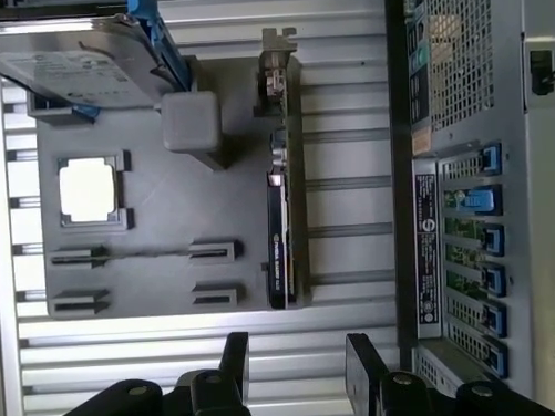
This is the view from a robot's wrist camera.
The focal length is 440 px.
In the real scene, the PC case at (465, 163) and the gray fixture tray at (151, 201) are separated by 23.4 centimetres, point to point.
The Euclidean distance from the surface at (438, 219) to the surface at (129, 215) measures 24.5 centimetres.
From the surface at (146, 153) to the surface at (209, 17) it is 12.4 centimetres.
Measured point to point, the surface at (268, 127) and the surface at (284, 396) are 22.5 centimetres apart.
From the lens, the PC case at (465, 163) is about 26.3 centimetres away.
From where the picture was taken, the gray fixture tray at (151, 201) is about 35.3 centimetres away.
The surface at (286, 251) sits 28.3 centimetres from the camera.
Seen from the camera, the surface at (209, 17) lies at a depth of 36.0 centimetres.
